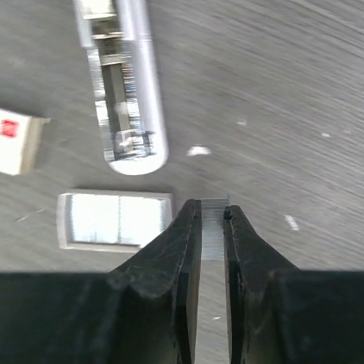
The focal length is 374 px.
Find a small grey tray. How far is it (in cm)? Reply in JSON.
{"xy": [115, 221], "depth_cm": 19.6}
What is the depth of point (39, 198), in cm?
20.4
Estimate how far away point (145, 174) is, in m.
0.201
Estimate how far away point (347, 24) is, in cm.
18.9
